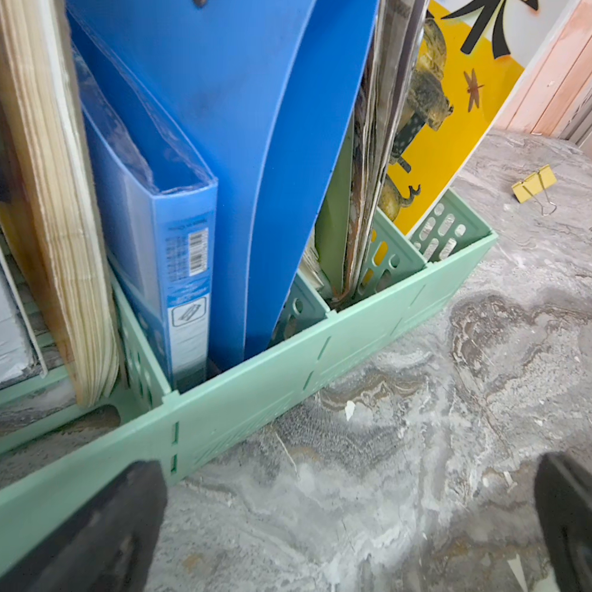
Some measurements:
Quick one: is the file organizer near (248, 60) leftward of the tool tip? Yes
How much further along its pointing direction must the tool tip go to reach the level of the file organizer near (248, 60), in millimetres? Something like 50 mm.
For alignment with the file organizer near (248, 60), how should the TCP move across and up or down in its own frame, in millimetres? Move 26 mm left and 82 mm up.
